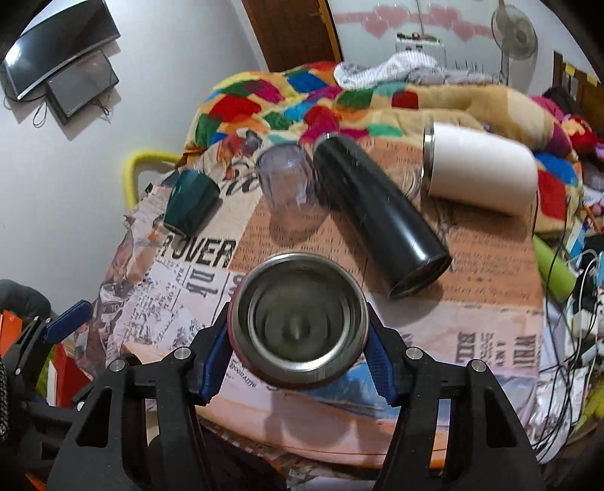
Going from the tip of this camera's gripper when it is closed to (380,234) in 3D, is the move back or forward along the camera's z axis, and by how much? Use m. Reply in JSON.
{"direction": "forward", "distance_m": 0.046}

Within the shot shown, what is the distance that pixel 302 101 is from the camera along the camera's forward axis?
2.316 feet

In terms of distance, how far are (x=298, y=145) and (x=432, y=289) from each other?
0.195 meters

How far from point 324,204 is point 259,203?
98 mm

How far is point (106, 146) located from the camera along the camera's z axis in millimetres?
867

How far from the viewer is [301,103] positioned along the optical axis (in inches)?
27.51

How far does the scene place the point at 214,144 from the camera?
60.0cm

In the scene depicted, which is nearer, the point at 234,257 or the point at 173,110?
the point at 234,257

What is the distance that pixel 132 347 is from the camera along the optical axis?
251 mm

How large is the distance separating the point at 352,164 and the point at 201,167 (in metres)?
0.583

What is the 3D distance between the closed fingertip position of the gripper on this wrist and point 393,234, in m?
0.096

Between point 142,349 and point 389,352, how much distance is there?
0.311 m

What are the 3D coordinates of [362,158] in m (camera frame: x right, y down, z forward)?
(0.070, -0.093, 0.219)

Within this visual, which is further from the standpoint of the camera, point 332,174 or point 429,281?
point 332,174

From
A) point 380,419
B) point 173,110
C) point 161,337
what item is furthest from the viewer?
point 173,110

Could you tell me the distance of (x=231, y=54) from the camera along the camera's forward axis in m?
1.666

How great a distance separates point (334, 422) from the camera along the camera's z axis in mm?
153

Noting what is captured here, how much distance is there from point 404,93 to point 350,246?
0.580 metres

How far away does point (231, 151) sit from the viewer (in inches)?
20.64

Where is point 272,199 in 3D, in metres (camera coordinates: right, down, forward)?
(-0.023, -0.052, 0.243)

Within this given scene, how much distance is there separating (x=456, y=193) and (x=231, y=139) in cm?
51.7

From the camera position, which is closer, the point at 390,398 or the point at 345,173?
the point at 390,398

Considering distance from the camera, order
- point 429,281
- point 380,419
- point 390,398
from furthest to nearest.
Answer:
point 429,281
point 380,419
point 390,398

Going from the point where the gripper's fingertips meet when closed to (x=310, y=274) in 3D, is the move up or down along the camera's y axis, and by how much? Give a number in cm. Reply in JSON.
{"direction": "up", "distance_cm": 2.6}

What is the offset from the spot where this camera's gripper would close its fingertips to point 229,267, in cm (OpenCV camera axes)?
(-7.9, -1.5, 14.4)

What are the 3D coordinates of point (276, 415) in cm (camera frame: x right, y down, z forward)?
(-1.6, 14.7, 16.8)

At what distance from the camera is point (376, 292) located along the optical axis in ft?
0.671
